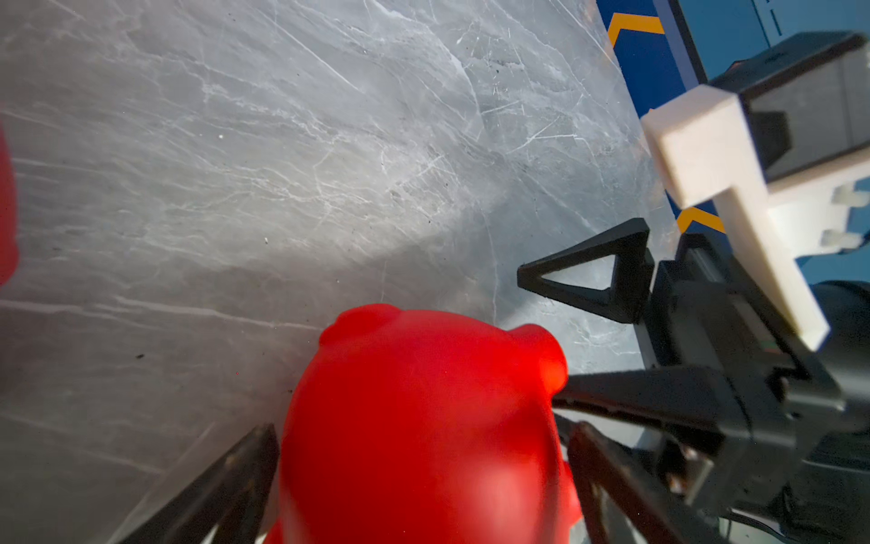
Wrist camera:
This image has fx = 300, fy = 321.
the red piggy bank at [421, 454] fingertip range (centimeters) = 1.5
